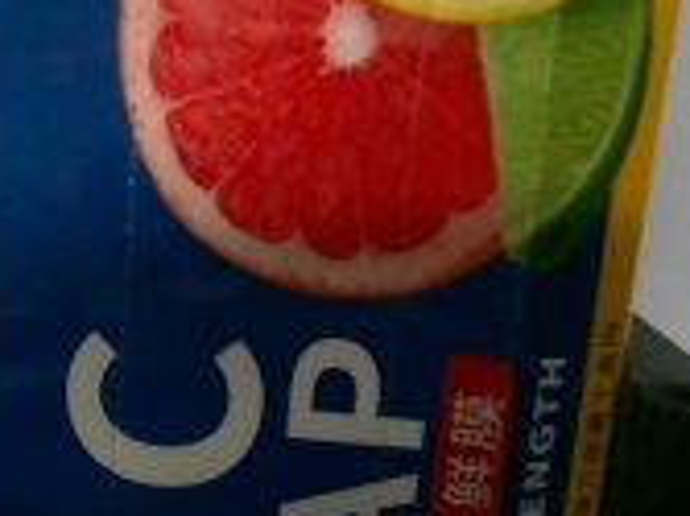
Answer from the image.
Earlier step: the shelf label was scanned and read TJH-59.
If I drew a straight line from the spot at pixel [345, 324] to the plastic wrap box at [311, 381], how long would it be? 0.5 cm.
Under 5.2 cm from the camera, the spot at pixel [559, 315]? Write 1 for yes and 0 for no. 0
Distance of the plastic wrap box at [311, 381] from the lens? 6.9 cm.
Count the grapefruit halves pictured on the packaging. One.
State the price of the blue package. Can't tell from the photo.
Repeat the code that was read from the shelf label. The shelf label read TJH-59.
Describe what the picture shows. A close-up of blue packaging turned on its side, printed with a red grapefruit, a green lime, large pale letters and a red label, with a yellow edge and a dark object at the right.
